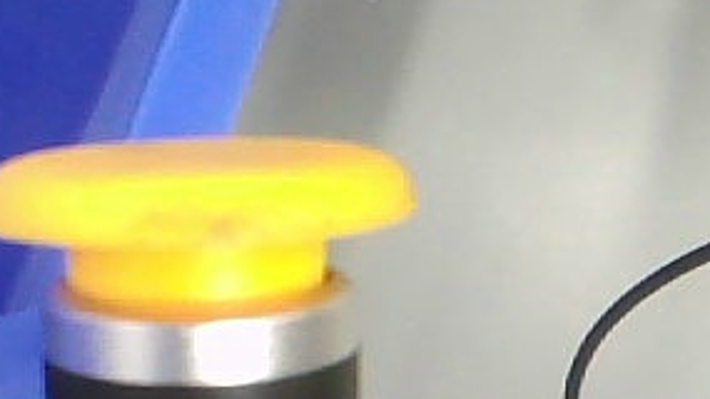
Query: How long do you think the yellow button at pixel (178, 230) is?
Options: 0.8 cm | 1.7 cm | 0.4 cm | 3.4 cm
Result: 3.4 cm
Query: What's the camera depth reading for the yellow button at pixel (178, 230)?
Options: 5.7 cm | 9.7 cm
Result: 9.7 cm
